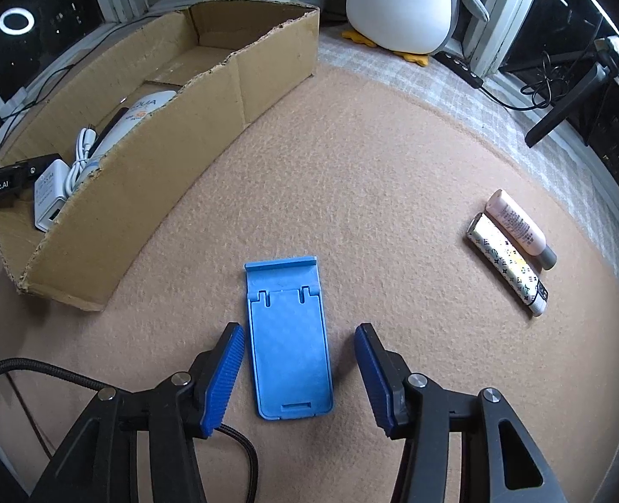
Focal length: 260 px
**what is distance of point (201, 293) to the camera
Options: 58mm | 127mm**
127mm

**Point (328, 403) — depth?
Options: 160mm | 108mm**
108mm

**Compute the depth of point (310, 164) in camera coordinates.
Options: 158mm | 273mm**
158mm

**Guess how far point (348, 38) is from the lens.
Options: 418mm | 237mm**
237mm

**Which is the far one, point (376, 478) or point (458, 282)?
Options: point (376, 478) | point (458, 282)**
point (458, 282)

**For this image, is point (152, 367) less than 90mm away from the camera?
Options: Yes | No**
No

